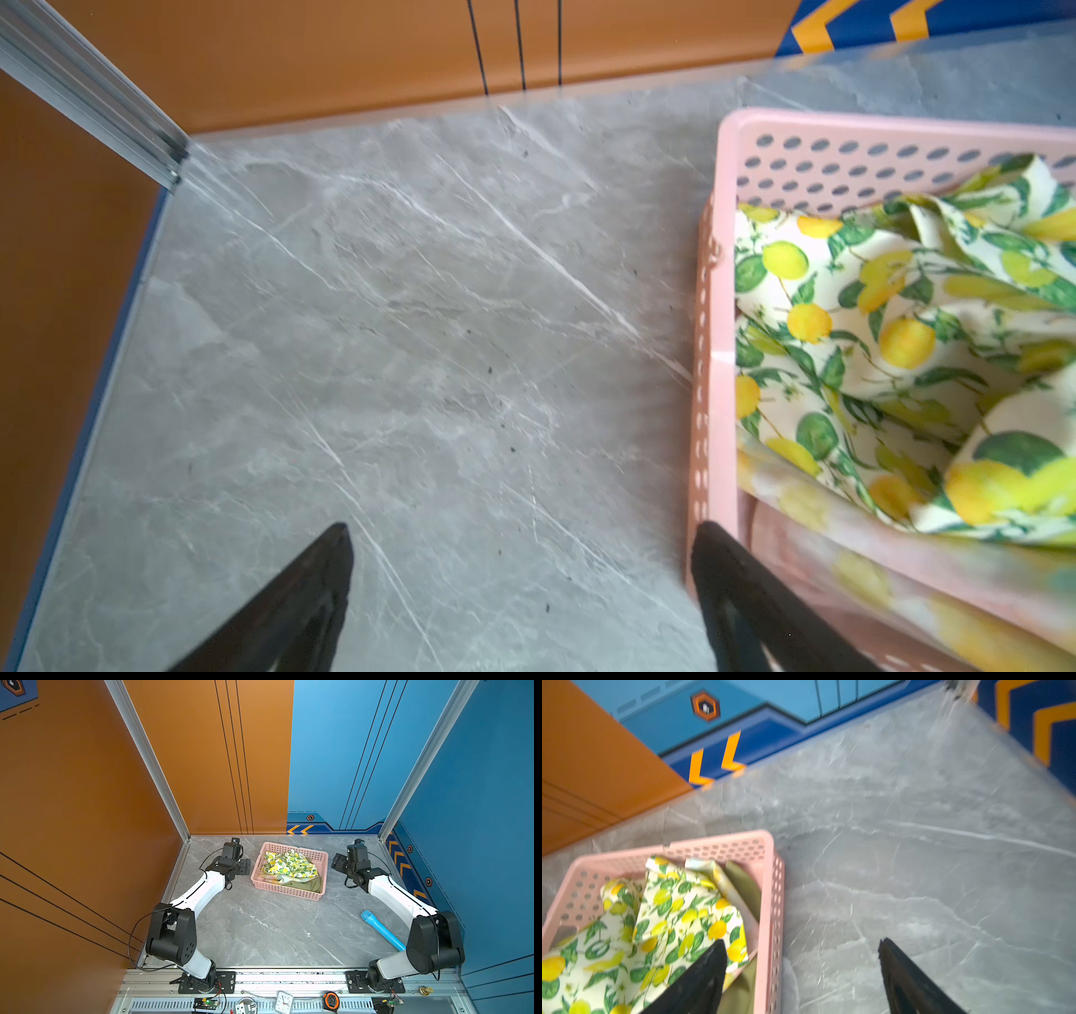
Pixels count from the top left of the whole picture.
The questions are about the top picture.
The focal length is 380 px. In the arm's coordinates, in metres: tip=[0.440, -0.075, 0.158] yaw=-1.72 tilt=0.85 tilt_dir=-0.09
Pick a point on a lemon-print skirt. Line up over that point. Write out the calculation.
Lemon-print skirt: pixel (873, 326)
Spot straight below the gripper: (544, 510)
Gap right in the picture ≈ 0.186 m
Gap up in the picture ≈ 0.089 m
Picture right, in the arm's axes = (cos(yaw), sin(yaw)) = (cos(-1.72), sin(-1.72)) = (-0.149, -0.989)
Picture up, in the arm's axes = (-sin(yaw), cos(yaw)) = (0.989, -0.149)
Move = gap right × picture right + gap up × picture up = 0.186 × (-0.149, -0.989) + 0.089 × (0.989, -0.149) = (0.060, -0.197) m
New position = tip + move = (0.440, -0.075) + (0.060, -0.197) = (0.500, -0.272) m
Length of the move = √(0.060² + (-0.197)²) = 0.206 m
Lined up before the move (within 0.02 m)? 0.206 ≥ 0.02, so no
